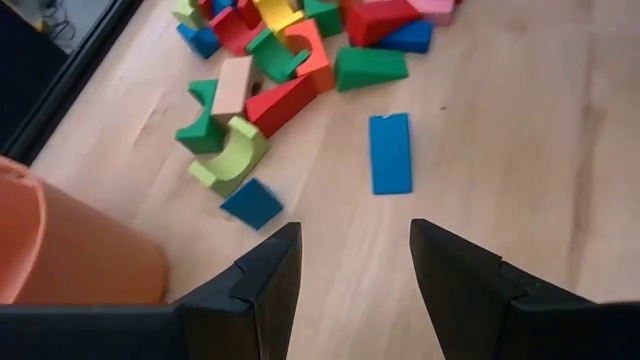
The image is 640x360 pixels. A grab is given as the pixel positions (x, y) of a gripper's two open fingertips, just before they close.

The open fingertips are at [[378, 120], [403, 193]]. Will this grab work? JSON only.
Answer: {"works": false, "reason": "slips"}

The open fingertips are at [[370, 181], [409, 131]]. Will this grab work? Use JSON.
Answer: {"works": false, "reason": "slips"}

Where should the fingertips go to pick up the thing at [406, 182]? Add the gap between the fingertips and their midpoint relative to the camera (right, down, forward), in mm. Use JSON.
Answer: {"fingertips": [[356, 158], [425, 154]], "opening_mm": 52, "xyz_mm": [52, -21, 251]}

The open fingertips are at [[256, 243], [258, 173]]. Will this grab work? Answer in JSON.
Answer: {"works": true}

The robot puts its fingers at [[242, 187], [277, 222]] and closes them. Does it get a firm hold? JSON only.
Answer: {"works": true}

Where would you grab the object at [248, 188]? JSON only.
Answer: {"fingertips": [[231, 230], [282, 185]]}

